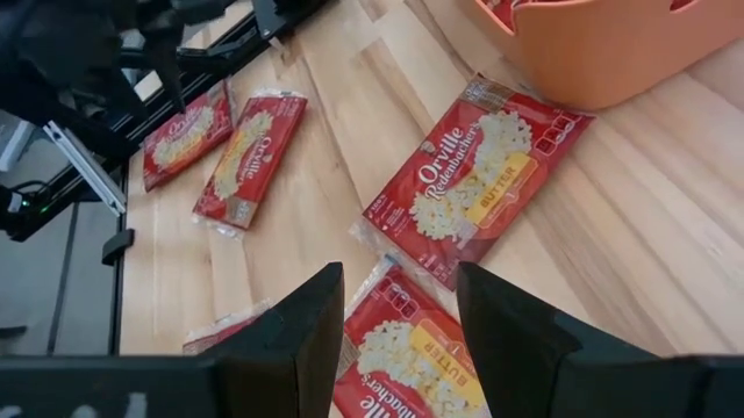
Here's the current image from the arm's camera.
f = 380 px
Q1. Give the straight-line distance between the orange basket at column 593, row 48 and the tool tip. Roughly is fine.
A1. Distance is 19 cm.

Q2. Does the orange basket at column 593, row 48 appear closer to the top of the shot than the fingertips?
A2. Yes.

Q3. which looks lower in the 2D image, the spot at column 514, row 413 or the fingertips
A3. The spot at column 514, row 413 is lower in the 2D image.

